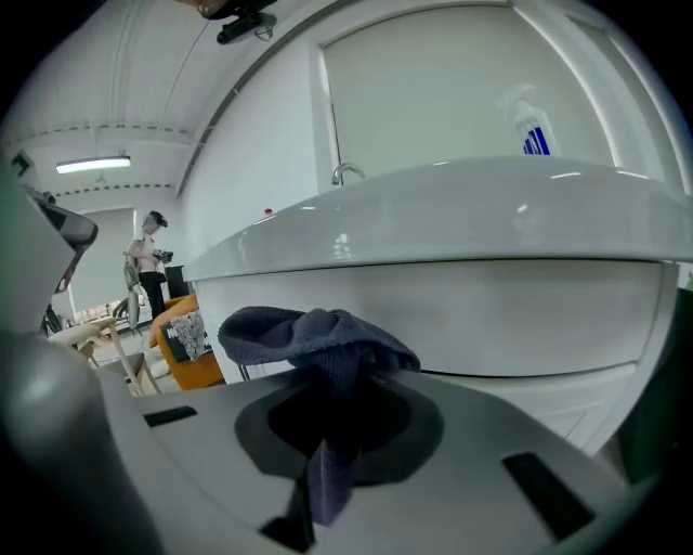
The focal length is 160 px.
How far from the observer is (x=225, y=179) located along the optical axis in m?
1.079

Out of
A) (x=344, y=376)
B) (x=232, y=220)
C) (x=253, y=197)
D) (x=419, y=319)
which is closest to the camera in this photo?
(x=344, y=376)

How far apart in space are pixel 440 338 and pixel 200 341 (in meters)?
1.019

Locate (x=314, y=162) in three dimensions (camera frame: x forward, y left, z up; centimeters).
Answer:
(64.1, 14.7, 54.2)

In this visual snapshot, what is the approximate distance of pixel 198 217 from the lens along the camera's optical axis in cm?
154.8

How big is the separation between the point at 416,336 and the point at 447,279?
52 millimetres

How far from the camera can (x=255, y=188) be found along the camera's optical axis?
2.908 ft

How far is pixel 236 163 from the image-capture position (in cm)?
96.8

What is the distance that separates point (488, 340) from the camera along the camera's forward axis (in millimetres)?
94

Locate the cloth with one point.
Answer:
(315,337)

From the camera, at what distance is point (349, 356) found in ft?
0.296

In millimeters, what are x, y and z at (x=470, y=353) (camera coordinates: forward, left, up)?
(102, -95, -56)

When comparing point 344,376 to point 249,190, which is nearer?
point 344,376

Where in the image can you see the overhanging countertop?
(455,218)

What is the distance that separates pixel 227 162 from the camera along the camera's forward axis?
3.396 ft

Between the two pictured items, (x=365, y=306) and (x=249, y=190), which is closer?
(x=365, y=306)

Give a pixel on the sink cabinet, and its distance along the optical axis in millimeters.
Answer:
(466,320), 101 millimeters

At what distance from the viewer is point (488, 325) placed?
9.3cm

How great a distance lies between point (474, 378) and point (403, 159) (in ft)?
2.671

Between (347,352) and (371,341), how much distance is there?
1.6cm
